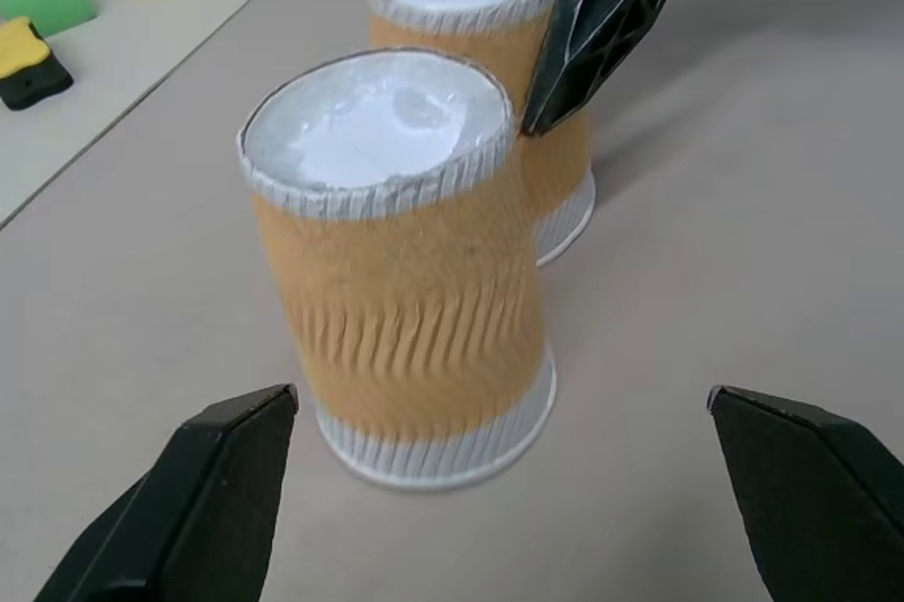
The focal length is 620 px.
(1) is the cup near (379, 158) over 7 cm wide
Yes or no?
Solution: No
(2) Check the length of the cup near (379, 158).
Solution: About 10.6 cm
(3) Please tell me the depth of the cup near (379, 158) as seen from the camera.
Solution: About 11.9 cm
